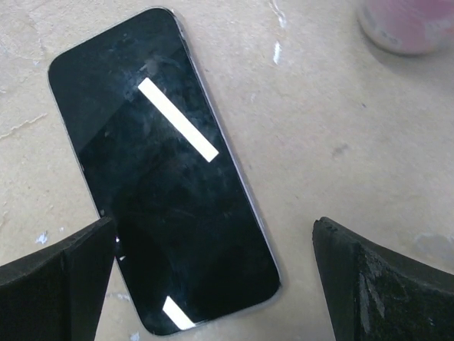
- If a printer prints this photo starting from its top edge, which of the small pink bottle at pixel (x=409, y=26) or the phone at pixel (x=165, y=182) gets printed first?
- The small pink bottle
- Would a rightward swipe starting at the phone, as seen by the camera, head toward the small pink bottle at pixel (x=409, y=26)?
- Yes
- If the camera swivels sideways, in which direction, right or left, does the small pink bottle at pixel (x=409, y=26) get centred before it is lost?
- Right
